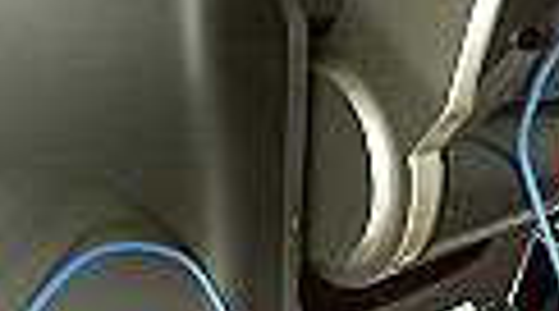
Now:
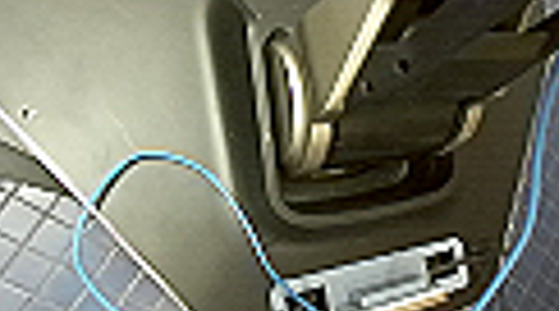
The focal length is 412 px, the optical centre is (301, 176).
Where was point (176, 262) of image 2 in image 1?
out of view
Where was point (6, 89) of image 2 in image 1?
out of view
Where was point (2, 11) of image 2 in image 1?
out of view
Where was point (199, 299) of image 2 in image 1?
out of view
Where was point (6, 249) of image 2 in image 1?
out of view
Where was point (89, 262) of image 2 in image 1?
out of view
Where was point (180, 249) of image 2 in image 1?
out of view
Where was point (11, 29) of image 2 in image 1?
out of view
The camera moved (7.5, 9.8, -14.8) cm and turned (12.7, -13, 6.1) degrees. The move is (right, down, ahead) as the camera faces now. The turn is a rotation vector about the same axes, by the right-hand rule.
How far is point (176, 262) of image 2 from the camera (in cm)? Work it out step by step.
In image 1: out of view, so can't triangulate
Depth ≈ 34.1 cm
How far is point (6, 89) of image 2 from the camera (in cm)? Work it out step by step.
In image 1: out of view, so can't triangulate
Depth ≈ 30.8 cm
